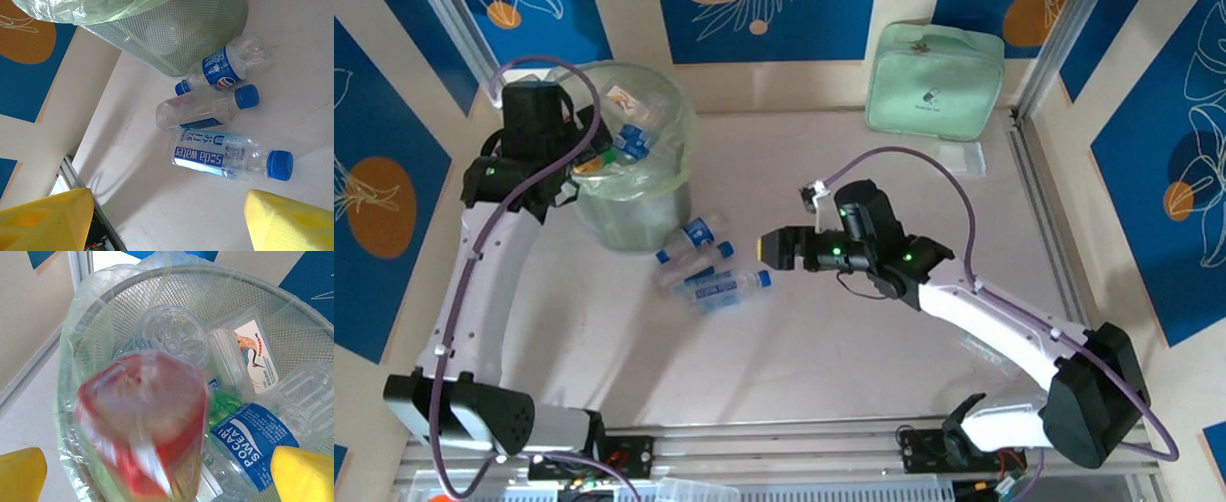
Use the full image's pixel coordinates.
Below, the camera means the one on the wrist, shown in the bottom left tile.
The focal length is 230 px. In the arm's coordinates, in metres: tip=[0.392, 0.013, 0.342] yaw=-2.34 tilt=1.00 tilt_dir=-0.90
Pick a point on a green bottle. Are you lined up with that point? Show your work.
Green bottle: pixel (223, 404)
Spot straight below the gripper: (148, 468)
Gap right in the image ≈ 0.098 m
Gap up in the image ≈ 0.081 m
Image right, in the arm's axes = (cos(yaw), sin(yaw)) = (cos(-2.34), sin(-2.34)) = (-0.696, -0.718)
Image up, in the arm's axes = (-sin(yaw), cos(yaw)) = (0.718, -0.696)
Move = gap right · image right + gap up · image up = 0.098 · (-0.696, -0.718) + 0.081 · (0.718, -0.696) = (-0.010, -0.127) m
Goal = tip + move = (0.392, 0.013) + (-0.010, -0.127) = (0.382, -0.114) m
Length of the move = √((-0.010)² + (-0.127)²) = 0.127 m
Lined up (within 0.02 m)? 0.127 ≥ 0.02, so no
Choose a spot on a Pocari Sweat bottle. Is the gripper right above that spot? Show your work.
Pocari Sweat bottle: pixel (251, 450)
Spot straight below the gripper: (148, 468)
Gap right in the image ≈ 0.089 m
Gap up in the image ≈ 0.020 m
Image right, in the arm's axes = (cos(yaw), sin(yaw)) = (cos(-2.34), sin(-2.34)) = (-0.696, -0.718)
Image up, in the arm's axes = (-sin(yaw), cos(yaw)) = (0.718, -0.696)
Move = gap right · image right + gap up · image up = 0.089 · (-0.696, -0.718) + 0.020 · (0.718, -0.696) = (-0.048, -0.078) m
Goal = tip + move = (0.392, 0.013) + (-0.048, -0.078) = (0.344, -0.065) m
Length of the move = √((-0.048)² + (-0.078)²) = 0.092 m
Lined up (within 0.02 m)? 0.092 ≥ 0.02, so no
